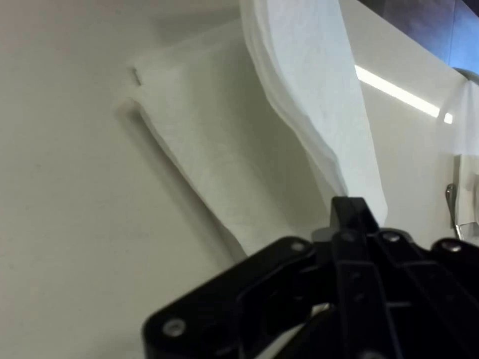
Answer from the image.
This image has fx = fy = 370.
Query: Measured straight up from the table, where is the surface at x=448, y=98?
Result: About 0.000 m
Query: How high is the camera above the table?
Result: About 0.186 m
